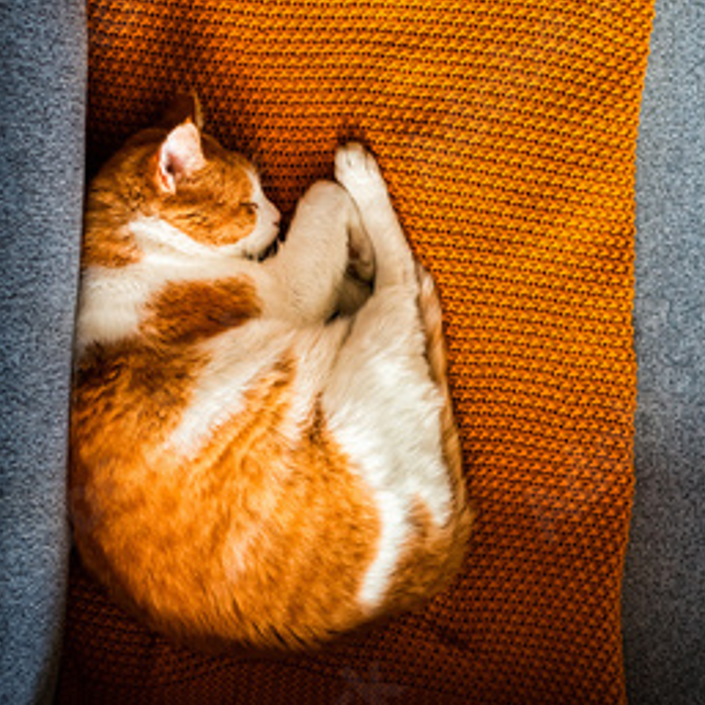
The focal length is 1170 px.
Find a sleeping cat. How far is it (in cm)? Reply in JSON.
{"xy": [259, 399], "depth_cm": 85.0}
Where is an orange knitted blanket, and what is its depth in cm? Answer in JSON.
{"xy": [497, 220], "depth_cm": 90.7}
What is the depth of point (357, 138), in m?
0.92
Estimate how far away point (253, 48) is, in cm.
91.6
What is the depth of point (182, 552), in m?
0.83
